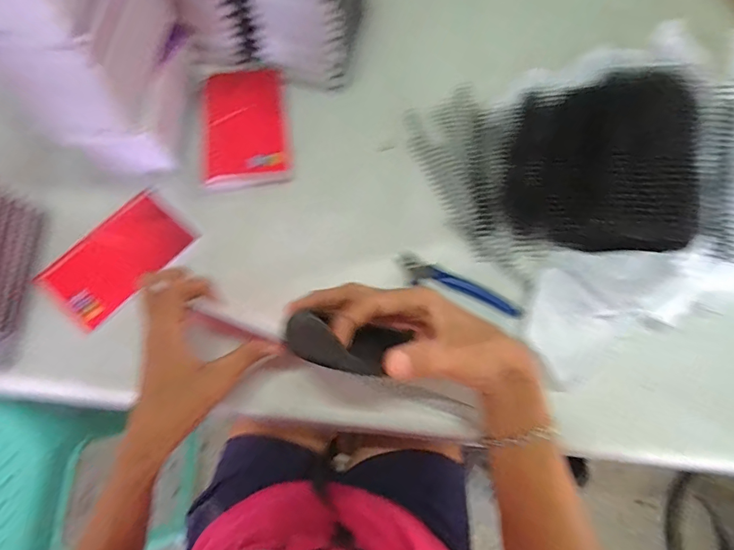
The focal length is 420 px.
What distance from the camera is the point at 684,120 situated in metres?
0.412

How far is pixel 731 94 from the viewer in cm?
39.9

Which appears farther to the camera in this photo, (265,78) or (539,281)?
(265,78)

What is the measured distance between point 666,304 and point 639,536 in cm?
96.9

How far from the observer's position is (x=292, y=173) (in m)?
0.439

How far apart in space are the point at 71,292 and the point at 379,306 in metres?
0.299

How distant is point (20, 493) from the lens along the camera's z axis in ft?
1.824

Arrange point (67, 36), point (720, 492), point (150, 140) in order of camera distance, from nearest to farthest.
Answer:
point (67, 36)
point (150, 140)
point (720, 492)

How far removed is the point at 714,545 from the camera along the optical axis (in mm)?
988

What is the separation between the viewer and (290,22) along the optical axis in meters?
0.418

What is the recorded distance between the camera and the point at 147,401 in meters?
0.316

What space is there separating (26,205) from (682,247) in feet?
1.979

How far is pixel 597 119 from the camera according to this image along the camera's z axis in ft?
1.404

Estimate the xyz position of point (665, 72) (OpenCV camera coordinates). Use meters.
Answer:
(0.290, -0.196, 0.412)

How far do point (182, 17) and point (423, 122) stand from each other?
257mm

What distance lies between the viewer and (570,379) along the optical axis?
372 mm

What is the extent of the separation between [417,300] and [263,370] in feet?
0.560

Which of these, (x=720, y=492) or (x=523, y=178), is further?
(x=720, y=492)

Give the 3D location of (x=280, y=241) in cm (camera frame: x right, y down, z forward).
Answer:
(-8.6, -3.3, 42.3)

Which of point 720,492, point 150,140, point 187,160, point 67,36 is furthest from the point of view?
point 720,492

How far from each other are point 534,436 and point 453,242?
0.197 meters

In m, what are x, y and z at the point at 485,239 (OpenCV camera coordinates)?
(0.120, -0.036, 0.430)

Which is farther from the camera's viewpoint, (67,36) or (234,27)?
(234,27)
